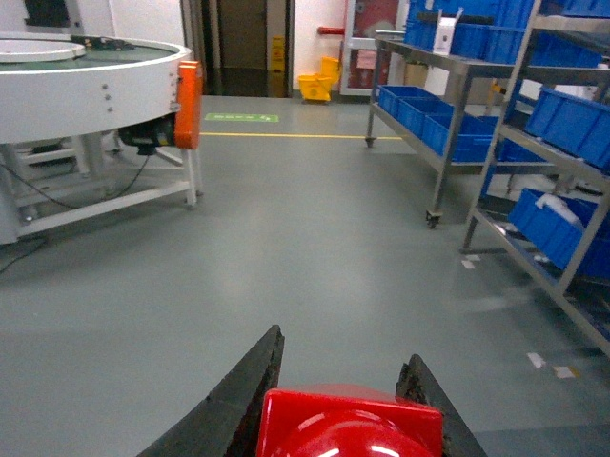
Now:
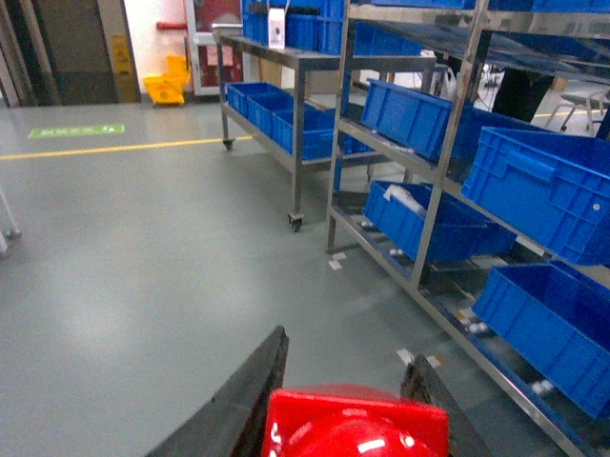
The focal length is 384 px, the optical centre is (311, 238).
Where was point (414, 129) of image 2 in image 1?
[587, 139]
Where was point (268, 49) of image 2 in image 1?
[433, 54]
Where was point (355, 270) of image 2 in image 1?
[490, 273]
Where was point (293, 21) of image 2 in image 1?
[461, 29]
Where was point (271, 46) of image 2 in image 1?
[435, 52]
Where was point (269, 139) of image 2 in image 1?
[418, 139]
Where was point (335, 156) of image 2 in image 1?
[489, 161]
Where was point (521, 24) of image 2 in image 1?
out of view
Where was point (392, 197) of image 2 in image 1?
[545, 206]
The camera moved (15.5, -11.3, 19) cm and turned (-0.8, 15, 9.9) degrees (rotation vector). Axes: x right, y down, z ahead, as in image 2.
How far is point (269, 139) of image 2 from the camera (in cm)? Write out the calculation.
Match in image 1: (418, 139)
Lens distortion: small
With the camera's turn undone = (418, 139) rotated by (0.8, -15, -9.9) degrees = (297, 129)
Parallax in x = 297 - 269 = 28 px
Pixels from centre = 297 - 311 = -14 px
Depth = (focal length × move right - pixels from centre × move ahead) / parallax = (384 × 15.5 - (-14) × 19) / 28 = (5952 - (-266)) / 28 = 6218 / 28 = 222.1 cm
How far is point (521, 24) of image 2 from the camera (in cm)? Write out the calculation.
Match in image 1: out of view, so can't triangulate
Estimated depth ≈ 80.5 cm
